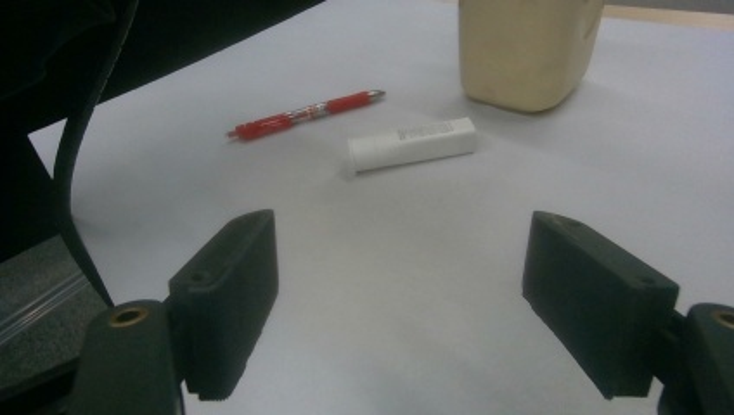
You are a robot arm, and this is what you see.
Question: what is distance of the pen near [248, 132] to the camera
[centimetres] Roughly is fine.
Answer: Approx. 33 cm.

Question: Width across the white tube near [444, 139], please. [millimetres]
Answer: Approx. 23 mm.

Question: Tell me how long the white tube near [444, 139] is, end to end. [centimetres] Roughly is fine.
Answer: Approx. 9 cm.

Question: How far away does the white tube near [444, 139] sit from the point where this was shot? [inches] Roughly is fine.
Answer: Approx. 10 in.

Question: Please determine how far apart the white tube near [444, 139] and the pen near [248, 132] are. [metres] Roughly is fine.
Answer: Approx. 0.18 m.

